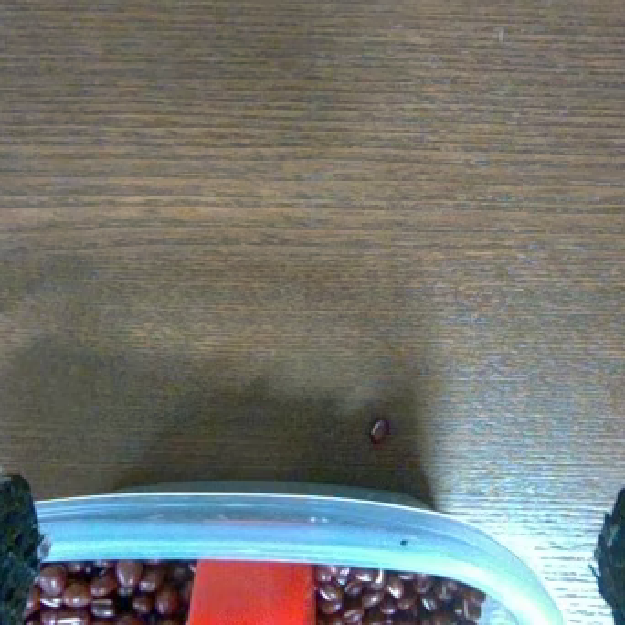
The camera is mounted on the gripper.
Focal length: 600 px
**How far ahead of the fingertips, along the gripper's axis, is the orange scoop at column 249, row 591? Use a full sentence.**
The forward offset of the orange scoop at column 249, row 591 from the gripper's fingertips along the approach axis is 3.2 cm.

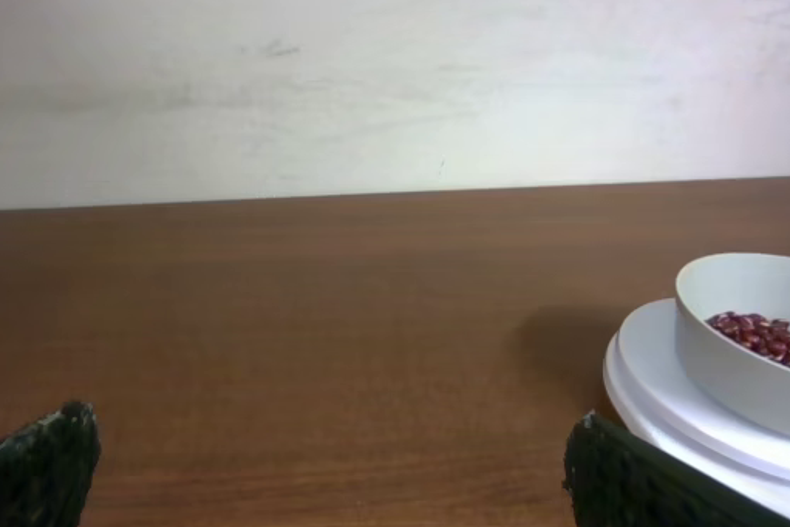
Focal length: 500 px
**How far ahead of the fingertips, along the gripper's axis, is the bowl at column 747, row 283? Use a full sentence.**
The forward offset of the bowl at column 747, row 283 from the gripper's fingertips along the approach axis is 20.1 cm.

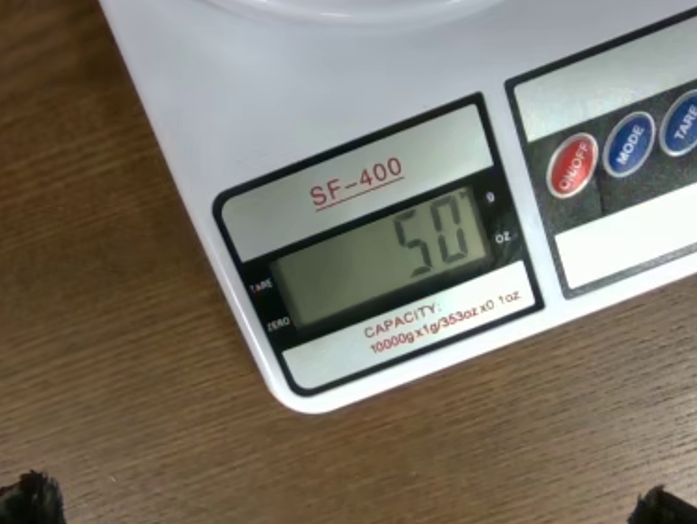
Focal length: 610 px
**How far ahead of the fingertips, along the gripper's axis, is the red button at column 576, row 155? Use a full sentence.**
The forward offset of the red button at column 576, row 155 from the gripper's fingertips along the approach axis is 7.7 cm.

